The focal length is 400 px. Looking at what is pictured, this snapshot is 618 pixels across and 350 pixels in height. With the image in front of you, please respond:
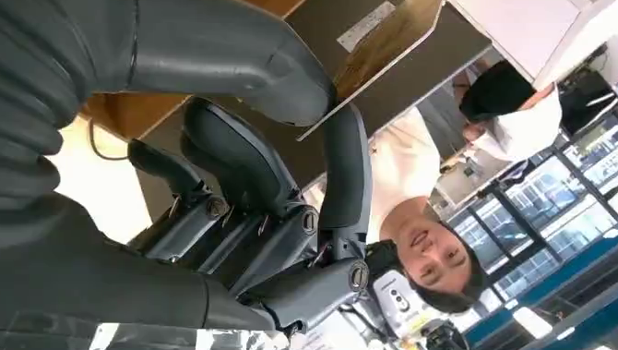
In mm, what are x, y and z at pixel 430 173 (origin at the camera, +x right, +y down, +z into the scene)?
(305, -4, 986)

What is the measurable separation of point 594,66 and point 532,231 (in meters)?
2.644

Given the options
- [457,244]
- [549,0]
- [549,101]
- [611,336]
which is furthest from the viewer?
[611,336]

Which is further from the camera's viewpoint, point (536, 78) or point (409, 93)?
point (536, 78)

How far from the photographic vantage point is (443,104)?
2640 millimetres

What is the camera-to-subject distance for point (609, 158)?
4012 mm

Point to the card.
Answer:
(382, 49)

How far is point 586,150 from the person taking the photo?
4.076 metres

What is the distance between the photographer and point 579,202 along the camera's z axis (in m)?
4.186

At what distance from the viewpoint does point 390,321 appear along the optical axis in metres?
1.987

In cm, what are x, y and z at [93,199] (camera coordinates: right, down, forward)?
(-32.6, 3.7, 62.1)

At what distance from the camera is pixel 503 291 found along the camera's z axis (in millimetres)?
4629

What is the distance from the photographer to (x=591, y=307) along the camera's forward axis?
3.438 metres

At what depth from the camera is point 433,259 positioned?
879 mm

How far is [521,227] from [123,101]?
16.013 feet

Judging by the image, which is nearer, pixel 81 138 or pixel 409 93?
pixel 409 93

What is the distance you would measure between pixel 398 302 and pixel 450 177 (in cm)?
124.7

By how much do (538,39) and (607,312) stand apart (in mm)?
3903
